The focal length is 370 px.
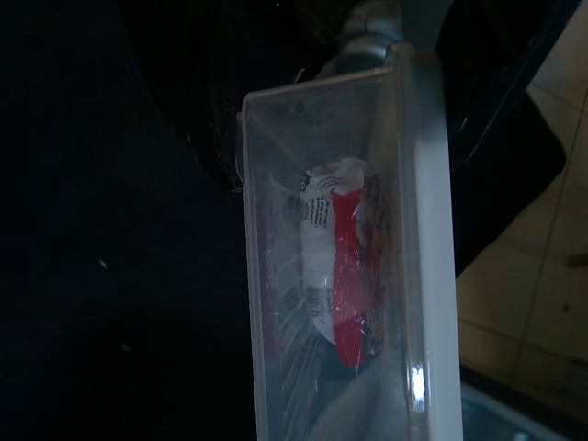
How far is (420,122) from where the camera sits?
7.8 centimetres

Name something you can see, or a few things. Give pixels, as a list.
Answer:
- red-and-white wrapped packet (334, 267)

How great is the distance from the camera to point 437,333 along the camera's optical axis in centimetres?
8.2

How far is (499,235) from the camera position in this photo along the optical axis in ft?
2.933

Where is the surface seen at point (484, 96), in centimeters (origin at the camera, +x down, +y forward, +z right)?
(-2.6, 7.0, 3.7)

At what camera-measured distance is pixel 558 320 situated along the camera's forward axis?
3.084ft

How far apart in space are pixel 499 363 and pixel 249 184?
1.008m

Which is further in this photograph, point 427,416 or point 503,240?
point 503,240

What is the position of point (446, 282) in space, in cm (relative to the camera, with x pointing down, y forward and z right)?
(1.2, 8.3, 3.4)

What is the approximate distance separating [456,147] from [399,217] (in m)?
0.020

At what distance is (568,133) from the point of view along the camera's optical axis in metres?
0.914

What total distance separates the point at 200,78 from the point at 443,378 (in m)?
0.083

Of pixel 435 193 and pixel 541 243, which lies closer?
pixel 435 193

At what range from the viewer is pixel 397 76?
0.262 ft

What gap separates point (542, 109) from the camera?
89.1 cm

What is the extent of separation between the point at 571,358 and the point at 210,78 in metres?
1.192

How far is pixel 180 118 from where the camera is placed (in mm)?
77
